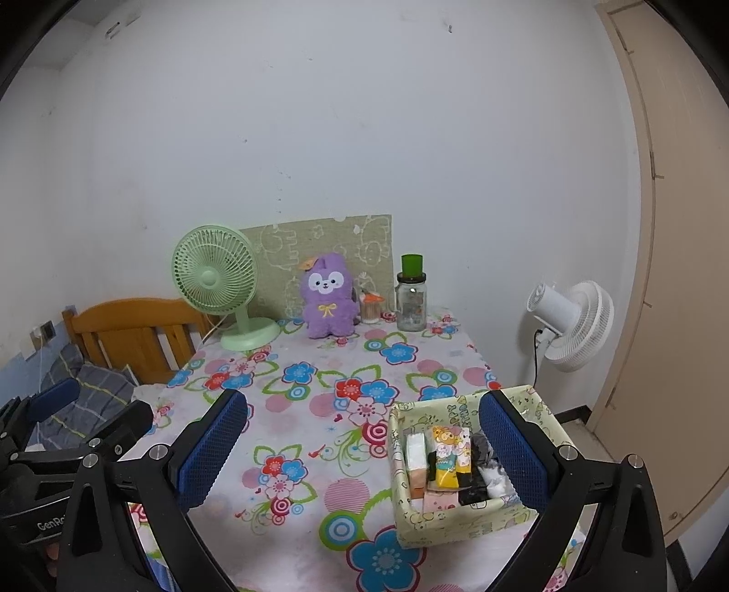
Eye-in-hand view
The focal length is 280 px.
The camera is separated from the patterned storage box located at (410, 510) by 19cm.
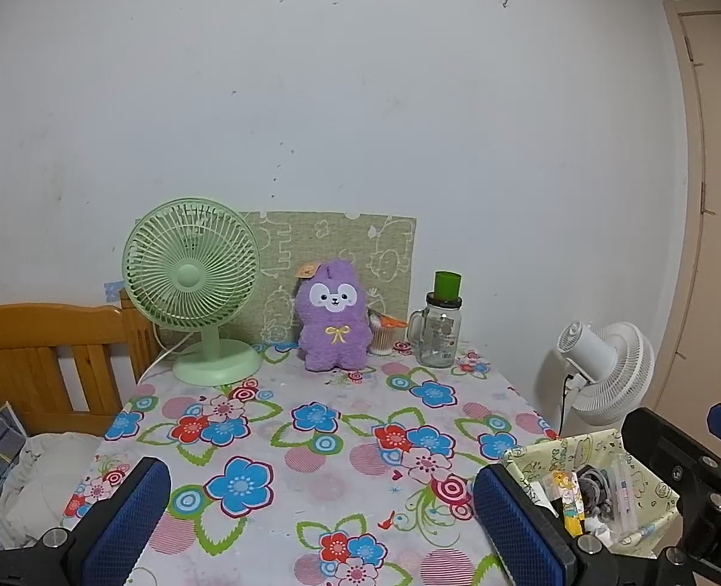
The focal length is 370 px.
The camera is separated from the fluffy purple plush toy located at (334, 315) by 68cm.
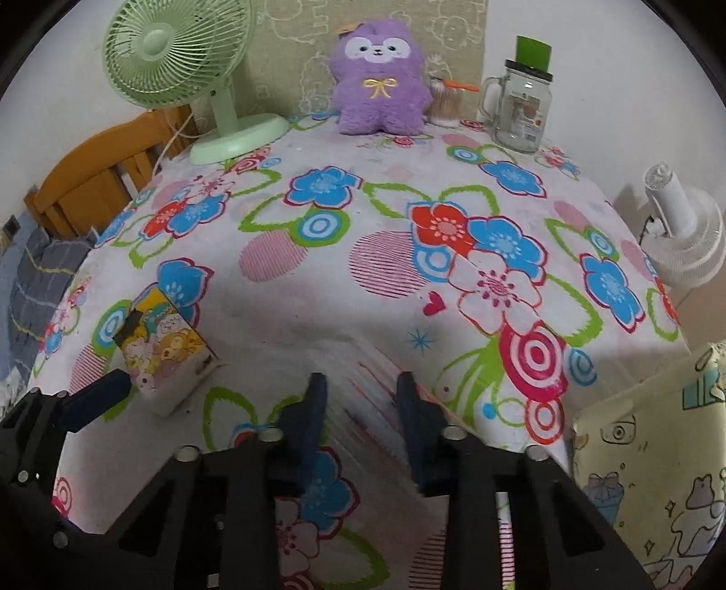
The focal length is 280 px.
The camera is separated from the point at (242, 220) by 23cm.
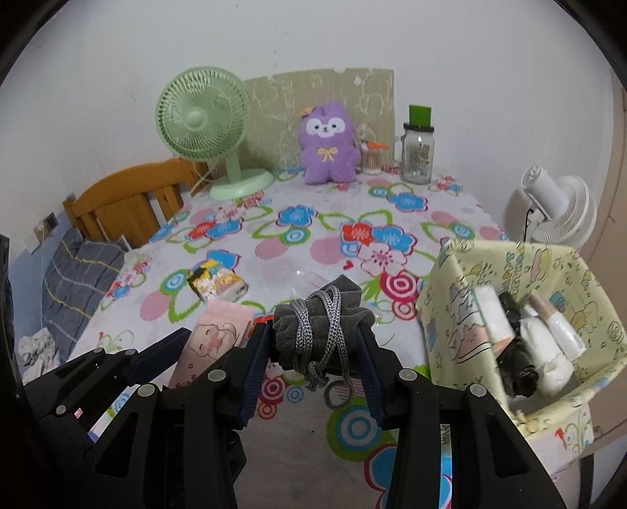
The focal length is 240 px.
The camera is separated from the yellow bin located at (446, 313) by 16cm.
